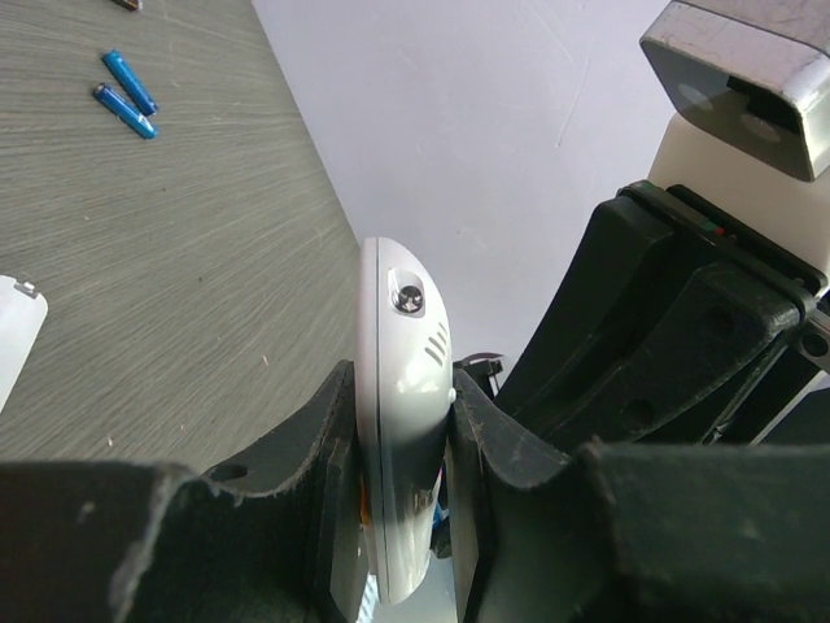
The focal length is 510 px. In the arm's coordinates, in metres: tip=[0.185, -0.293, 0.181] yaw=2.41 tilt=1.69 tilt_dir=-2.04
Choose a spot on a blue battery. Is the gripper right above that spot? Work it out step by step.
Blue battery: pixel (113, 61)
Spot straight below the gripper: (404, 376)
Error right in the picture: about -0.129 m
Error up in the picture: about 0.253 m
Picture right, in the arm's axes = (cos(yaw), sin(yaw)) = (cos(2.41), sin(2.41)) = (-0.744, 0.668)
Picture up, in the arm's axes = (-sin(yaw), cos(yaw)) = (-0.668, -0.744)
Move = error right * picture right + error up * picture up = -0.129 * (-0.744, 0.668) + 0.253 * (-0.668, -0.744) = (-0.073, -0.274) m
Goal = tip + move = (0.185, -0.293) + (-0.073, -0.274) = (0.112, -0.567) m
Distance to move = sqrt((-0.073)^2 + (-0.274)^2) = 0.284 m
Lined up (within 0.02 m)? 0.284 >= 0.02, so no
